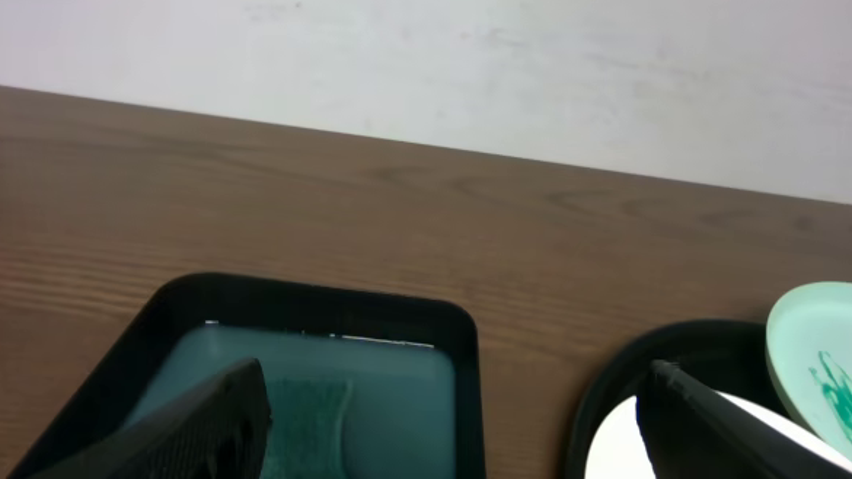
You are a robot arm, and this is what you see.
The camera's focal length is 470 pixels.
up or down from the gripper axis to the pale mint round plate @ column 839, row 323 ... Down.
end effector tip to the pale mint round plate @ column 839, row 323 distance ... 402 mm.
